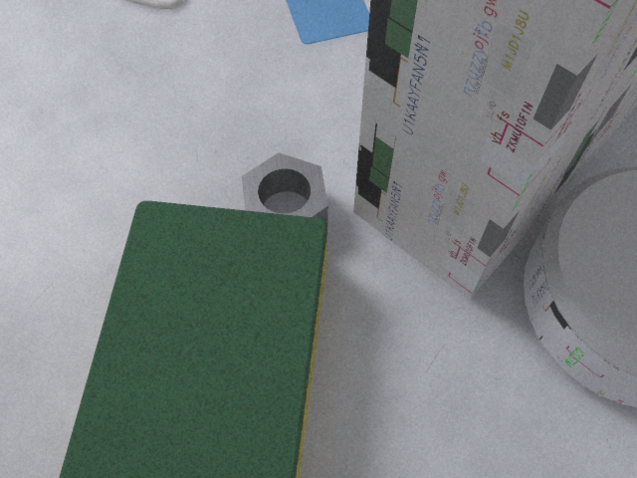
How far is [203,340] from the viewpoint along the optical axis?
0.225m

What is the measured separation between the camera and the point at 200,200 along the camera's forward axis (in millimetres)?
288

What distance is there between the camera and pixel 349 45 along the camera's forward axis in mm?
328

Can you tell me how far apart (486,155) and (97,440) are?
0.474 ft

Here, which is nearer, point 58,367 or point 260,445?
point 260,445

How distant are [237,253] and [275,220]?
0.018 m

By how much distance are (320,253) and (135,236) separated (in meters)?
0.066

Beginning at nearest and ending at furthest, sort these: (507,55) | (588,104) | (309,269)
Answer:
(507,55)
(588,104)
(309,269)

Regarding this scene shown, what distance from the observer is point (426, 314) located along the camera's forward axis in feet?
0.863

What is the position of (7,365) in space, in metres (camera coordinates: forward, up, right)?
(0.254, -0.047, -0.115)

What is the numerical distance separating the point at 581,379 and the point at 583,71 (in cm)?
12.8

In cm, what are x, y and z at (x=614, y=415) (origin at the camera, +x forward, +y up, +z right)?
(24.5, -6.3, 10.5)

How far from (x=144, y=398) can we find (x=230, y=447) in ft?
0.104

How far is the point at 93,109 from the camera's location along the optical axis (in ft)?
1.019

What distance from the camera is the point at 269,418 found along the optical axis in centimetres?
21.3

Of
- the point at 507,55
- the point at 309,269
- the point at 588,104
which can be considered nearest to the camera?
the point at 507,55

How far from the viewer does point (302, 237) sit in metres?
0.243

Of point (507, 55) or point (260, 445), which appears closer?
point (507, 55)

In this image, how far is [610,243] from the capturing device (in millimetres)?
238

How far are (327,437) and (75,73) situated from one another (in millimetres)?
204

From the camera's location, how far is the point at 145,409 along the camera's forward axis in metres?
0.215

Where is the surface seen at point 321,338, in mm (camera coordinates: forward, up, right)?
(259, -37, 1)

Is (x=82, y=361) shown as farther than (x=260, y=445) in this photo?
Yes
